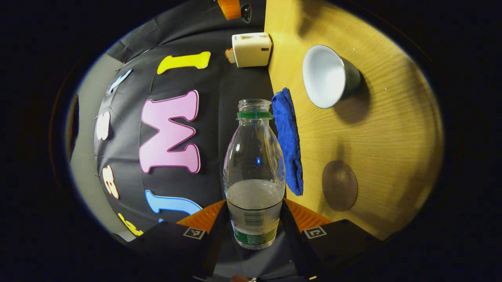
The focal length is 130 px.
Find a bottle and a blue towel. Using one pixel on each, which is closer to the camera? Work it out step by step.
Bottle: pixel (253, 167), depth ≈ 9.4 cm
Blue towel: pixel (283, 108), depth ≈ 31.6 cm
Compare the depths: 9.4 < 31.6
Closer to the camera: bottle
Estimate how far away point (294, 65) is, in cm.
23.1
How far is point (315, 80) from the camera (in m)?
0.105
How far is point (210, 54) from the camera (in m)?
0.482
